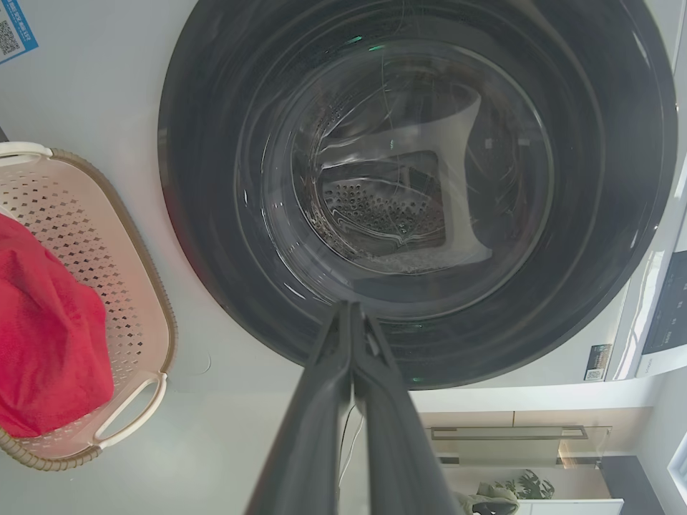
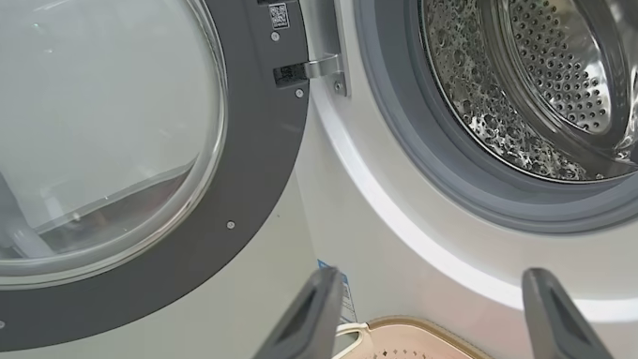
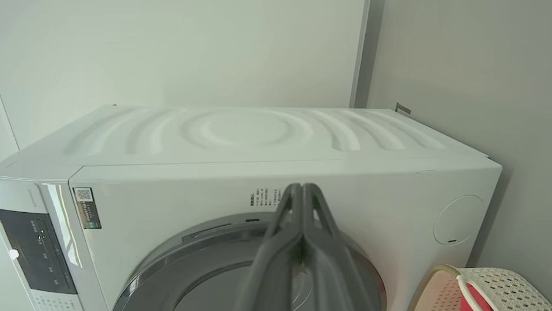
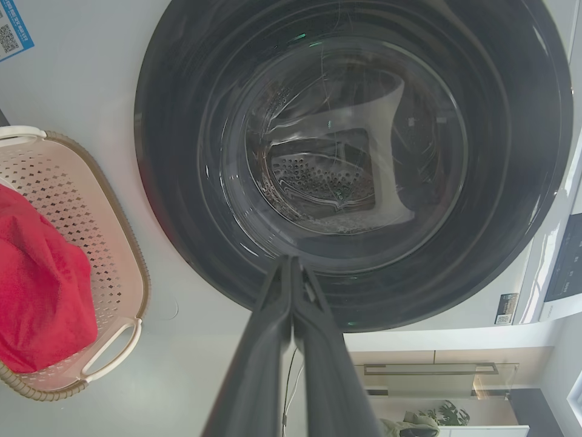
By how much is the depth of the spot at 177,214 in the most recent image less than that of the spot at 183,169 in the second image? 0.074 metres
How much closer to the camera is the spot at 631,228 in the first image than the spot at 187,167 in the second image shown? 0.151 metres
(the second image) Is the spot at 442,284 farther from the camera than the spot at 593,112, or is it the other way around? The spot at 593,112
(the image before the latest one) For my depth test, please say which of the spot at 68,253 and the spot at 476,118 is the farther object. The spot at 476,118
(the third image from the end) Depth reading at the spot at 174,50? 0.406 metres
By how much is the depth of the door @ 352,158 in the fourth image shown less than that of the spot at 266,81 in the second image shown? 0.069 metres
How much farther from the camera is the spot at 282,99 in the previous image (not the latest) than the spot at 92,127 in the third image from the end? 0.605 metres
